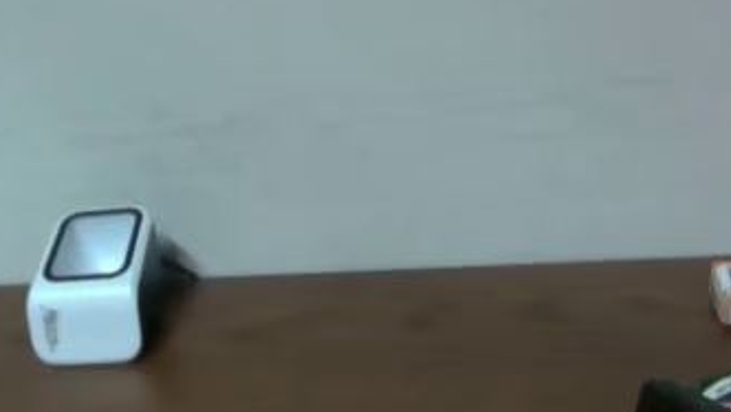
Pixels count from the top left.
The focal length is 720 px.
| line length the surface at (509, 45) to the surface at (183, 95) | 269 mm. |
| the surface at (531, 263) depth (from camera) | 655 mm. |
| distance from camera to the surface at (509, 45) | 586 mm. |
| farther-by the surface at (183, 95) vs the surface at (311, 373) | 93 mm. |
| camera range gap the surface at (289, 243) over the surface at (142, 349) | 123 mm. |
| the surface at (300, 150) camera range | 617 mm. |
